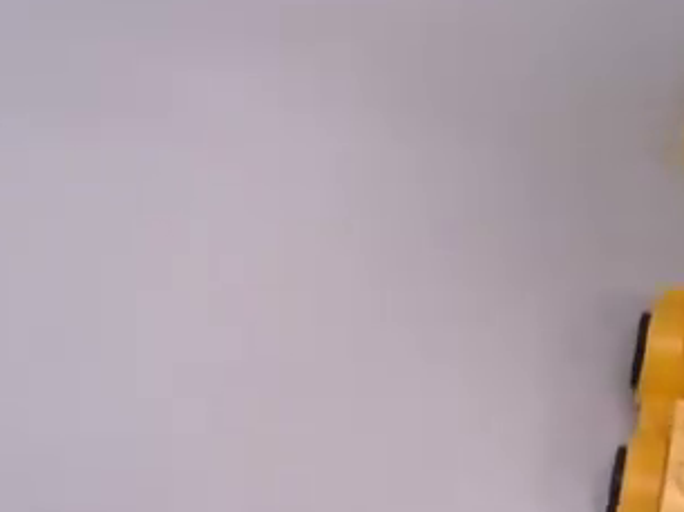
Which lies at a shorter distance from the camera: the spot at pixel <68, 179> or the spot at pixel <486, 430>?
The spot at pixel <486, 430> is nearer the lens.
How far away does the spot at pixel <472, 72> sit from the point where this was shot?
The depth is 368 millimetres.
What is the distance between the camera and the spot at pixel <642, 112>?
The camera is 340 millimetres from the spot at pixel <642, 112>.
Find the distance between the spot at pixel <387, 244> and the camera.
That's 334 millimetres.
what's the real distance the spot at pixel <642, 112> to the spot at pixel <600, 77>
My estimate is 25 millimetres.
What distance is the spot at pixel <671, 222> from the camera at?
Its depth is about 313 millimetres.
